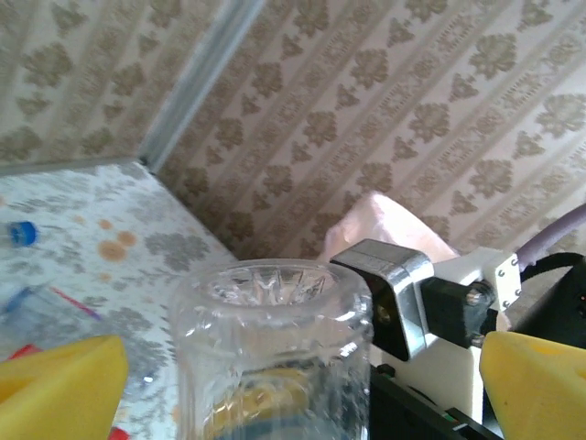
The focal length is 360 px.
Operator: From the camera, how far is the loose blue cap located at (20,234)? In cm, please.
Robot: 40.7 cm
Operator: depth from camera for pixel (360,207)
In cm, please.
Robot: 46.9 cm
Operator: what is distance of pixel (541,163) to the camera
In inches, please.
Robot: 22.6 in
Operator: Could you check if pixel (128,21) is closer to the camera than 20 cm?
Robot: no
